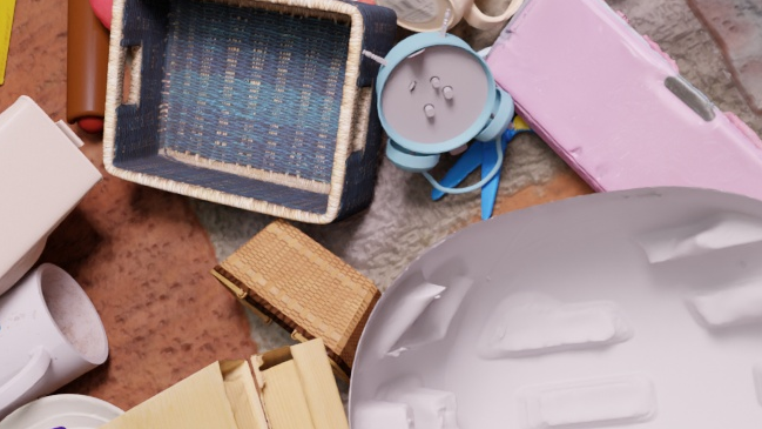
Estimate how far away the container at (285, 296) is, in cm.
73.1
